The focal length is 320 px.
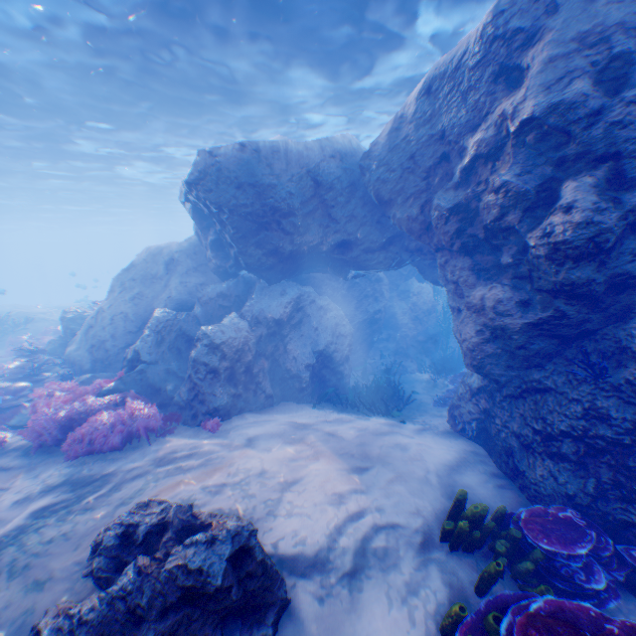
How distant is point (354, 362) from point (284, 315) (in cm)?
530

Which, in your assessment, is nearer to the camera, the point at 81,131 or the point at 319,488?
the point at 319,488

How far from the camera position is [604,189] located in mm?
4488

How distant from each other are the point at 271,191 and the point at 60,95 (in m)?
12.3

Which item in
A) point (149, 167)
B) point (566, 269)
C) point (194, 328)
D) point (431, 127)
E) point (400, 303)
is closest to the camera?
point (566, 269)

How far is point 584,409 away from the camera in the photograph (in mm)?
4902

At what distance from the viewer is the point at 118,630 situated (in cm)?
271

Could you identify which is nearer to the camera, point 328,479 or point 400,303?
point 328,479

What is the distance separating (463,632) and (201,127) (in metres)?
20.9

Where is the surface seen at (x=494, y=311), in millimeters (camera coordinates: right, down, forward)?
(3391, -124, 6113)

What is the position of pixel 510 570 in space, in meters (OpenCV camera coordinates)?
(2.48, 3.26, 4.09)

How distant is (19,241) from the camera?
7725 cm

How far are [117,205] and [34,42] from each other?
104ft

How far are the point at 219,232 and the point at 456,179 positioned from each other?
22.1 ft

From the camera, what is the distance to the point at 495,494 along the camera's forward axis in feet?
17.7

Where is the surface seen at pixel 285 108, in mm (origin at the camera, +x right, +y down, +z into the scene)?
(-1586, -10273, 15617)

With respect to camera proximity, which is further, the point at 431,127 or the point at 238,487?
the point at 431,127

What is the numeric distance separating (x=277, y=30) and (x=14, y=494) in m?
13.6

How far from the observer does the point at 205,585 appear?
2783 mm

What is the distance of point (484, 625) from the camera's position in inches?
121

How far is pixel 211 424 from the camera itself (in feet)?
23.4

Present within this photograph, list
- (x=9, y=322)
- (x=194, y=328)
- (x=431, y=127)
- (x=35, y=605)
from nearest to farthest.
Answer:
1. (x=35, y=605)
2. (x=431, y=127)
3. (x=194, y=328)
4. (x=9, y=322)

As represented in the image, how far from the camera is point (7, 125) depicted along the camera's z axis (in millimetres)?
15680
